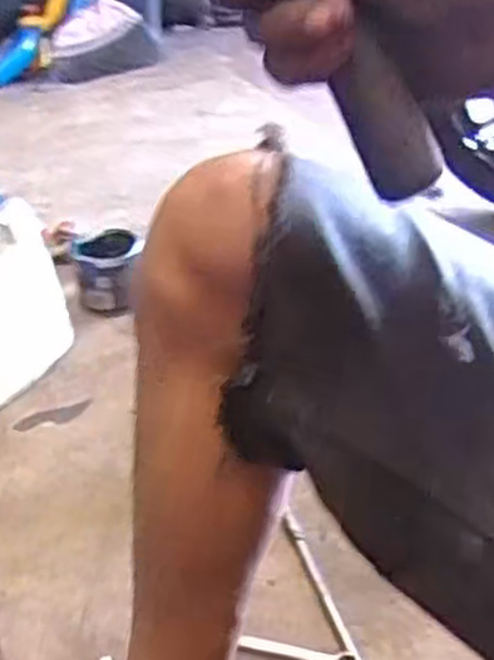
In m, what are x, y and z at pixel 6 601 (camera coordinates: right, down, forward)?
(-0.235, 0.265, 0.821)

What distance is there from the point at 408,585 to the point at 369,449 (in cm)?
8.4

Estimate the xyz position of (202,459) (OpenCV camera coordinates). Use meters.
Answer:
(-0.025, 0.071, 0.469)

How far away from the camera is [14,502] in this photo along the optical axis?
3.059 ft

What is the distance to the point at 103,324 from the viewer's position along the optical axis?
1.282 m

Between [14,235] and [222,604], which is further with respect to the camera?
[14,235]

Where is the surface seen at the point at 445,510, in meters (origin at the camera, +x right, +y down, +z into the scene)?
(0.095, 0.087, 0.417)

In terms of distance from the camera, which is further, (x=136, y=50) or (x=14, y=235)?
(x=136, y=50)

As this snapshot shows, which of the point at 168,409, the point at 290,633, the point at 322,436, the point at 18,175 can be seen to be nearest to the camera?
the point at 322,436

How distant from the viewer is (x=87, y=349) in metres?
1.218

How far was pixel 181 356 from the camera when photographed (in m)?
0.442

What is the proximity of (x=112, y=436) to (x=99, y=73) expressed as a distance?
1980mm

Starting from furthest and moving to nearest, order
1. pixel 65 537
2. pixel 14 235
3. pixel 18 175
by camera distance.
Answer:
pixel 18 175 → pixel 14 235 → pixel 65 537

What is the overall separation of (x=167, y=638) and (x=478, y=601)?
0.676ft

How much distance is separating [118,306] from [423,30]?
103.4 centimetres

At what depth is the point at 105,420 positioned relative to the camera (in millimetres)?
1061

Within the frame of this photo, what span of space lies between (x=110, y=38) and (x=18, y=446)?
6.718 ft

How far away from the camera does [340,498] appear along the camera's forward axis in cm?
42.8

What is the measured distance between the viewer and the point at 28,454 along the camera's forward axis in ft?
3.321

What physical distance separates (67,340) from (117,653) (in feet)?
1.797

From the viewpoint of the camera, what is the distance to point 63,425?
3.522 feet

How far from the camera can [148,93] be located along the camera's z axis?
257.5 centimetres
